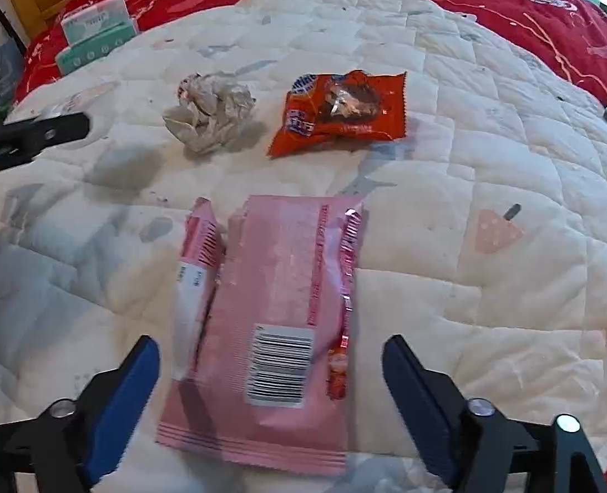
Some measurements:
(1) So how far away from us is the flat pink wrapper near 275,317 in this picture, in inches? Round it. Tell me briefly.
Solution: The camera sees the flat pink wrapper near 275,317 at a depth of 5 inches.
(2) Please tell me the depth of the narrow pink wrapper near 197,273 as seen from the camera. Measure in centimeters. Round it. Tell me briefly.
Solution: The distance from the camera to the narrow pink wrapper near 197,273 is 15 centimeters.
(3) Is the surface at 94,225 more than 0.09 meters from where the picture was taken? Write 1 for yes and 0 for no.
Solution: 1
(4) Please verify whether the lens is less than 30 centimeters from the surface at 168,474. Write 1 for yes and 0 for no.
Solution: 1
